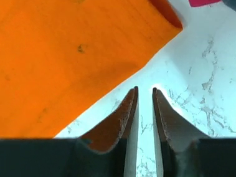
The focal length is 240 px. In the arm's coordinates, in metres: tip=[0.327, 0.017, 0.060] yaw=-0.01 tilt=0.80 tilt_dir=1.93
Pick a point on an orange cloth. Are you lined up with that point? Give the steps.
Orange cloth: pixel (31, 3)
Spot straight below the gripper: (167, 79)
Offset right in the picture ≈ -0.131 m
Offset up in the picture ≈ 0.064 m
Picture right, in the arm's axes = (cos(yaw), sin(yaw)) = (cos(-0.01), sin(-0.01)) = (1.000, -0.010)
Picture up, in the arm's axes = (-sin(yaw), cos(yaw)) = (0.010, 1.000)
Move = offset right × picture right + offset up × picture up = -0.131 × (1.000, -0.010) + 0.064 × (0.010, 1.000) = (-0.130, 0.065) m
New position = tip + move = (0.327, 0.017) + (-0.130, 0.065) = (0.197, 0.082) m
Length of the move = √((-0.130)² + 0.065²) = 0.145 m
Lined up (within 0.02 m)? 0.145 ≥ 0.02, so no
